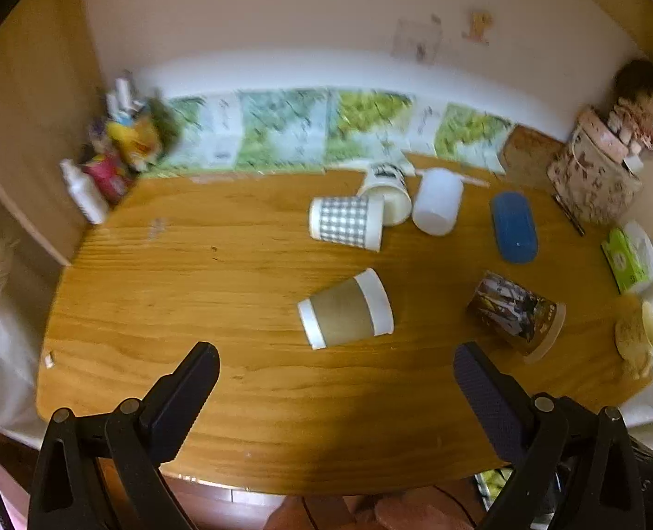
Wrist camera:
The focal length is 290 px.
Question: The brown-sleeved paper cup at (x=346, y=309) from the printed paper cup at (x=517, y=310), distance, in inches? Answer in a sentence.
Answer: Measured in 3D, the distance from the brown-sleeved paper cup at (x=346, y=309) to the printed paper cup at (x=517, y=310) is 7.5 inches.

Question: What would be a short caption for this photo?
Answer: Cups lying on a wooden table

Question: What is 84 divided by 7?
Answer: 84 divided by 7 is 12.

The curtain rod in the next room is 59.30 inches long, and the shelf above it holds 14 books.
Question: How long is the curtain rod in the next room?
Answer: The curtain rod is 59.30 inches long.

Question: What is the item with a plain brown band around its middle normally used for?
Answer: It is normally used for holding a drink.

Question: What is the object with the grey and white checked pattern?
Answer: A paper cup

